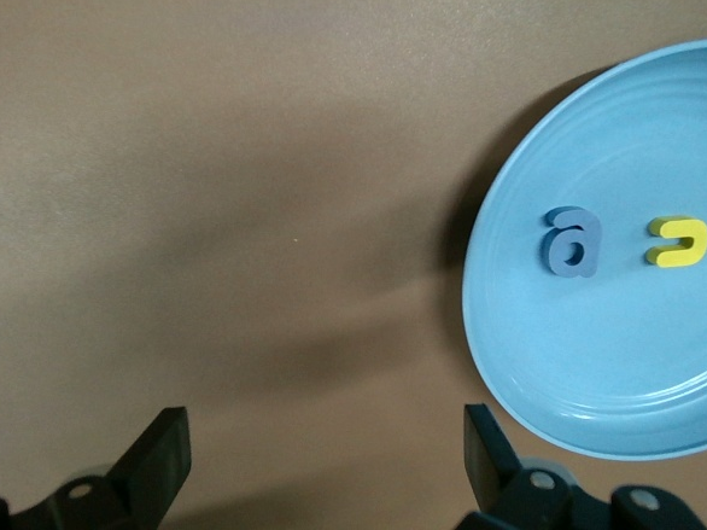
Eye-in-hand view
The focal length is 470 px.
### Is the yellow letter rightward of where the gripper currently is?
Yes

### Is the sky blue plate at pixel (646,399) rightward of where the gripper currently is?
Yes

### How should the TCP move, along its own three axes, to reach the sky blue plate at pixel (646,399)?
Right 16.2 cm, then down 3.2 cm, then forward 7.4 cm

